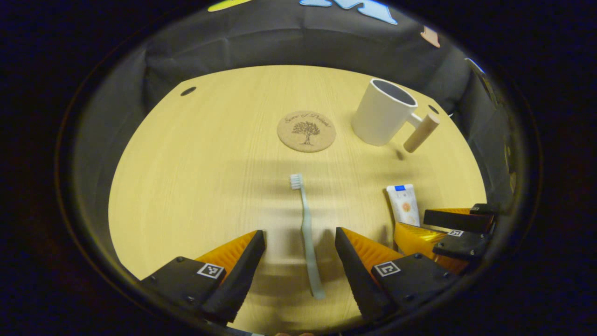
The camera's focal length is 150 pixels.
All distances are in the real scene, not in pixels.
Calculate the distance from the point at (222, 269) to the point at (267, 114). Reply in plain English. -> Close to 0.263 m.
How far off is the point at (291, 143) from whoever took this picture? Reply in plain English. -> It's roughly 0.215 m from the lens.
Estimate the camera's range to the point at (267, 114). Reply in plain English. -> I'd say 0.249 m.
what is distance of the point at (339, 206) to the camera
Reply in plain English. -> It's 0.179 m away.
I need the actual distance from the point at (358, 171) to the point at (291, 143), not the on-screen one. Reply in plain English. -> Best guess: 0.109 m.
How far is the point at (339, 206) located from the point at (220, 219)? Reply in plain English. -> Best guess: 0.153 m.
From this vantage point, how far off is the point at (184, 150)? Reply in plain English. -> 0.200 m, roughly.
